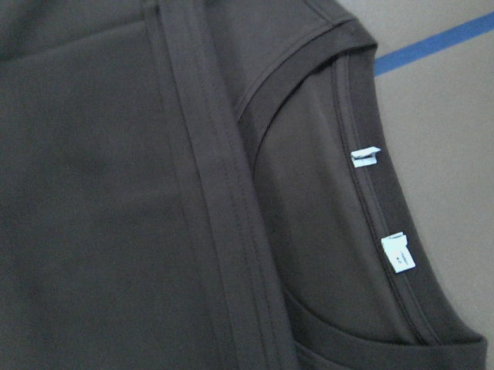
Operator: What is the longest dimension of the white label seen at [395, 243] in millimetres? Reply in plain English.
Robot: 19 mm.
Operator: Estimate the white label seen at [395, 243]'s real width, not how big it looks in the image. I need it in millimetres. Reply in plain English.
Robot: Around 11 mm across.
Operator: distance from camera to the white label seen at [395, 243] in millimetres? Reply in plain English.
Robot: I'd say 188 mm.
